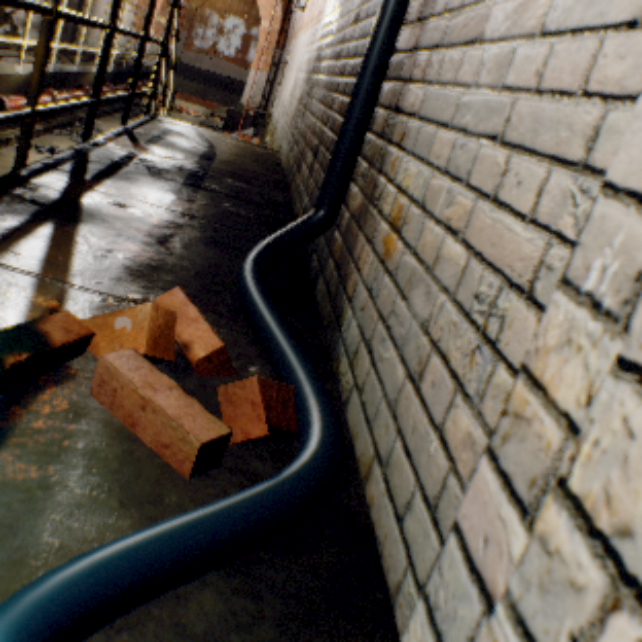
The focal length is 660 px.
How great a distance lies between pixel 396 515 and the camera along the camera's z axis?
1219 millimetres

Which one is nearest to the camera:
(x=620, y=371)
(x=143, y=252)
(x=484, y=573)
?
(x=620, y=371)

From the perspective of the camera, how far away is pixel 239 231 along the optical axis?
122 inches

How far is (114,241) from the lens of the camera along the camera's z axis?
234cm

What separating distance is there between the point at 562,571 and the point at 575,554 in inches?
0.6

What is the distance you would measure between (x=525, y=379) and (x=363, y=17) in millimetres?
3004

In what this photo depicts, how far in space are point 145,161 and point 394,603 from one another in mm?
3428

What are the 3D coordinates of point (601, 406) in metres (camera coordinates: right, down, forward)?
(0.18, 0.05, 0.47)

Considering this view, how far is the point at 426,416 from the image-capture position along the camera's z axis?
1194 millimetres

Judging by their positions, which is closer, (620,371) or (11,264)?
(620,371)

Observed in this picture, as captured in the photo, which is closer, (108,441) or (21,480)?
(21,480)

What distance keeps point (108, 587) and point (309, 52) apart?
20.4 feet

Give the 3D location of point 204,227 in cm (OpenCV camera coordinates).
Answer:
(-55, -44, 296)

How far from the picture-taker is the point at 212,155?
5113 mm

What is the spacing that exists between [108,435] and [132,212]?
1.72 m

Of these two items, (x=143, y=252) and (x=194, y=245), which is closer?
(x=143, y=252)

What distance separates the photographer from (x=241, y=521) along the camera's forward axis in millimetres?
1064

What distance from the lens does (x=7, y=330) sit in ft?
4.20

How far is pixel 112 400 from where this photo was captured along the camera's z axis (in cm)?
133

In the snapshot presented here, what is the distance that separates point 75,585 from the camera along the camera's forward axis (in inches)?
32.8

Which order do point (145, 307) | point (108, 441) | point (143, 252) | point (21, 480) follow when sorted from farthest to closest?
point (143, 252) > point (145, 307) > point (108, 441) > point (21, 480)

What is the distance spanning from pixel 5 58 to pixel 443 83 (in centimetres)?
740

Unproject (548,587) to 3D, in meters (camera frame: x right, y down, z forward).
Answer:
(0.14, 0.17, 0.48)
